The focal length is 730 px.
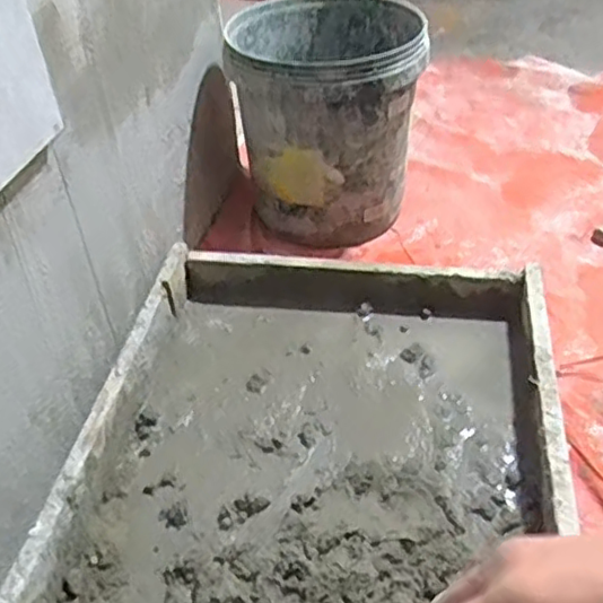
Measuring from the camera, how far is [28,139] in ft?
2.298

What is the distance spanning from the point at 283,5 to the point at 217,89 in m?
0.187

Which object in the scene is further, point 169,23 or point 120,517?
point 169,23

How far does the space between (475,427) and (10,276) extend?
1.822 feet

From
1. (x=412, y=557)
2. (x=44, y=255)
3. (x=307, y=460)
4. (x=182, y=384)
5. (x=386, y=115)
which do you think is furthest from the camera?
(x=386, y=115)

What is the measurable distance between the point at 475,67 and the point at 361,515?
4.621 feet

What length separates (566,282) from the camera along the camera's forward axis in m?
1.137

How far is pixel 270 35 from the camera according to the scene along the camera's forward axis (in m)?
1.265

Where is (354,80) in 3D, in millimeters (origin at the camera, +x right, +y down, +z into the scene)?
(74, -312, 1031)

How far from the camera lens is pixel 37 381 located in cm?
79.8

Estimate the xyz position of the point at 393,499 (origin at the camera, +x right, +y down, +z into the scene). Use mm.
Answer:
(99, 213, 781)

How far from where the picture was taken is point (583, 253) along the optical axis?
3.918ft

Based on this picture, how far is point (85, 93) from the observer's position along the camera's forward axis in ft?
2.737

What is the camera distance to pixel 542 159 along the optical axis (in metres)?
1.448

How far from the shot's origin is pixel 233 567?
2.299 ft

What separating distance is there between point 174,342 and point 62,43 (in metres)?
0.420

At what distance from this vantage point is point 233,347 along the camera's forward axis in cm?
102.1

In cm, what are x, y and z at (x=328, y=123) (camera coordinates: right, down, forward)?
(3.9, -26.2, 107.5)

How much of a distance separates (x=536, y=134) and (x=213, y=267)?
0.809m

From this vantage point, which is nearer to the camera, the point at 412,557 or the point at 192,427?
the point at 412,557

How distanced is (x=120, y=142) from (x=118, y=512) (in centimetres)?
45.5

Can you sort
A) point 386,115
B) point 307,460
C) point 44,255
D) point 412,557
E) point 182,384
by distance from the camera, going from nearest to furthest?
point 412,557, point 44,255, point 307,460, point 182,384, point 386,115

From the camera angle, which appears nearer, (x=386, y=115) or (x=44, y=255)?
(x=44, y=255)
